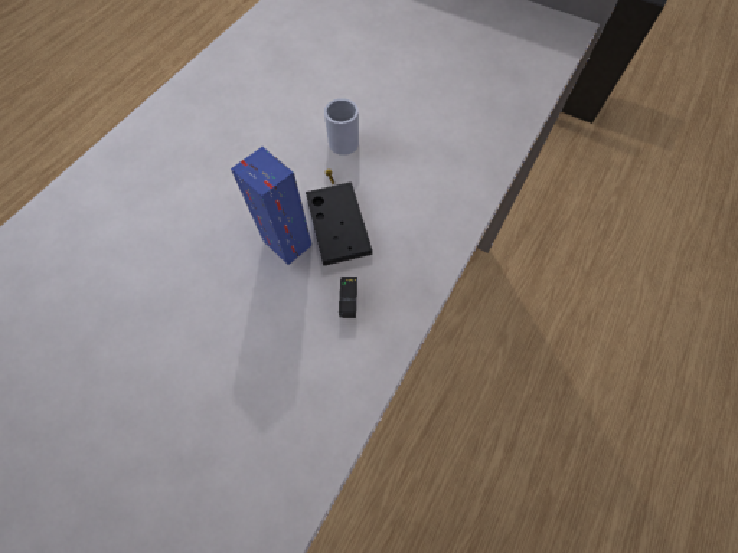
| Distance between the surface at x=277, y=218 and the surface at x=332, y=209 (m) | 0.139 |
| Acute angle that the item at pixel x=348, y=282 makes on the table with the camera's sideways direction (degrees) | 88 |
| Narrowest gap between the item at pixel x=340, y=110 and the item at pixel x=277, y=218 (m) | 0.152 |
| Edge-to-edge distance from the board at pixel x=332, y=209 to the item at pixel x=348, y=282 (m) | 0.033 |
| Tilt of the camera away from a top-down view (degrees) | 26 |
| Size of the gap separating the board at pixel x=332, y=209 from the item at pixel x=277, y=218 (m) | 0.008 |
